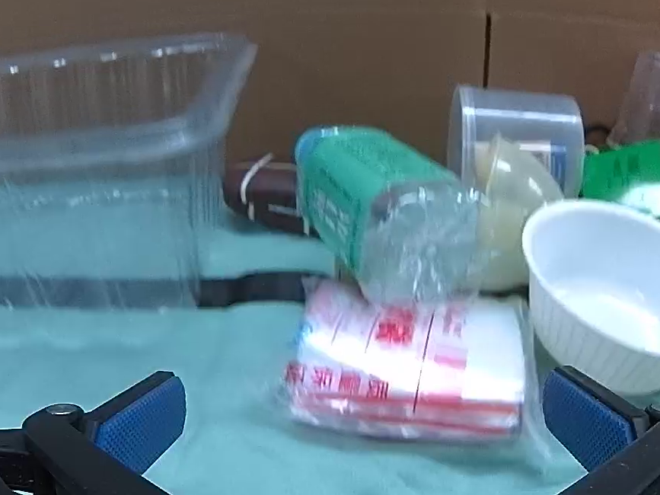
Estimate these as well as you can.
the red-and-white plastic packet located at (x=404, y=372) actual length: 9.5 cm.
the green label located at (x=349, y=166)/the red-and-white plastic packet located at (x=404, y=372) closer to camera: The red-and-white plastic packet.
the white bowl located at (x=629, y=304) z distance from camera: 28.5 cm.
